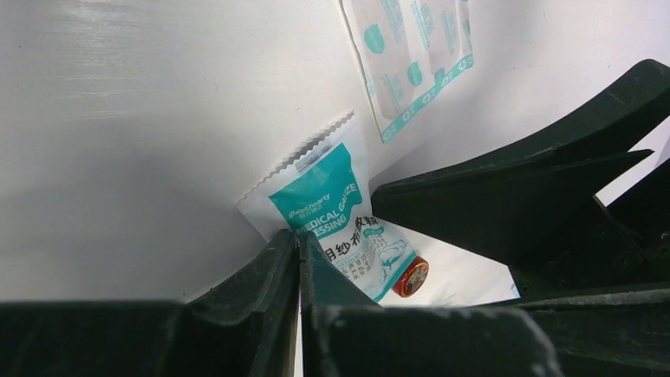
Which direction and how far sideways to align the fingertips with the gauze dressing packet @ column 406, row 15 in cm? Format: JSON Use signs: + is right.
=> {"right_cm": 4.1}
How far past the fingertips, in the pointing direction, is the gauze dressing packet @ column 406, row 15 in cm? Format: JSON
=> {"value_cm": 6.4}
